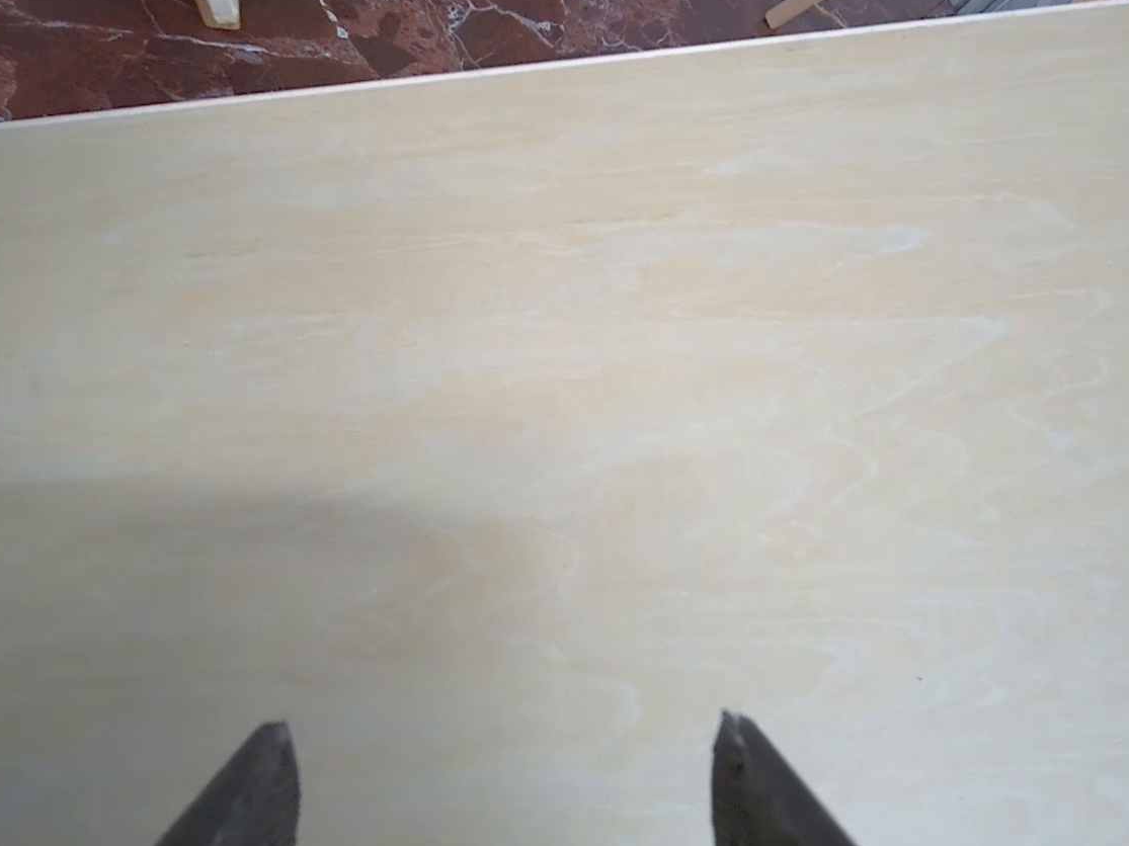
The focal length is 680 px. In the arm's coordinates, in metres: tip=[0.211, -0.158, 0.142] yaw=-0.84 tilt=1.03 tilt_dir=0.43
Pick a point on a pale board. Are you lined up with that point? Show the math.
Pale board: pixel (867, 388)
Going straight down, the gripper lands at: (356, 757)
Error right in the picture: about 0.117 m
Error up in the picture: about 0.084 m
Picture right, in the arm's axes = (cos(yaw), sin(yaw)) = (cos(-0.84), sin(-0.84)) = (0.667, -0.745)
Picture up, in the arm's axes = (-sin(yaw), cos(yaw)) = (0.745, 0.667)
Move = error right * picture right + error up * picture up = 0.117 * (0.667, -0.745) + 0.084 * (0.745, 0.667) = (0.141, -0.031) m
Goal = tip + move = (0.211, -0.158) + (0.141, -0.031) = (0.352, -0.189) m
Distance to move = sqrt(0.141^2 + (-0.031)^2) = 0.144 m
Lined up (within 0.02 m)? 0.144 >= 0.02, so no
